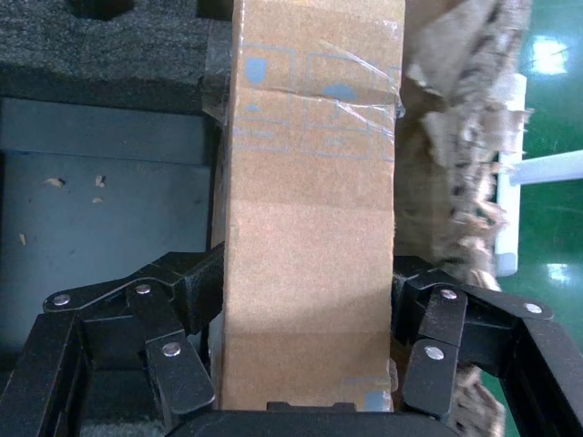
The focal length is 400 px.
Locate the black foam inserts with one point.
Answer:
(61, 55)

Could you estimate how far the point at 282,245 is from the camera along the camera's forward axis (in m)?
0.12

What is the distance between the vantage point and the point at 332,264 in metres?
0.12

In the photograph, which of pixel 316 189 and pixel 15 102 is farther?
pixel 15 102

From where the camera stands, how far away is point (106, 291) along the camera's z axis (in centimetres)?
10.5

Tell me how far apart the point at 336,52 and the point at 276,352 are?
9.2cm

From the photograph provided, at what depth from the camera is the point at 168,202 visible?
345 mm

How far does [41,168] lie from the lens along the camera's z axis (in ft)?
1.05

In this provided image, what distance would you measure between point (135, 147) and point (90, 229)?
0.279ft

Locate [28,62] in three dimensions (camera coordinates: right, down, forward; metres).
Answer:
(-0.152, -0.090, 0.220)

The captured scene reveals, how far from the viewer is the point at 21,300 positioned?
0.32 m

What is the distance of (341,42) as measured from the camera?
0.399 ft

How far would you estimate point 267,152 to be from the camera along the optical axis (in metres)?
0.12

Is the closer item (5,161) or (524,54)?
(5,161)

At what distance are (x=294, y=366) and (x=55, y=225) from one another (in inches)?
11.49

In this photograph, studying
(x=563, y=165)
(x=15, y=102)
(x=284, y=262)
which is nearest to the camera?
(x=284, y=262)

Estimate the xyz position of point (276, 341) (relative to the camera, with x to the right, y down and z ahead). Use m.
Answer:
(-0.005, 0.037, 0.117)

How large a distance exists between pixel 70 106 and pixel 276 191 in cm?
25.4

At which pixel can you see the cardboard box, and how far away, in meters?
(308, 227), 0.120 meters
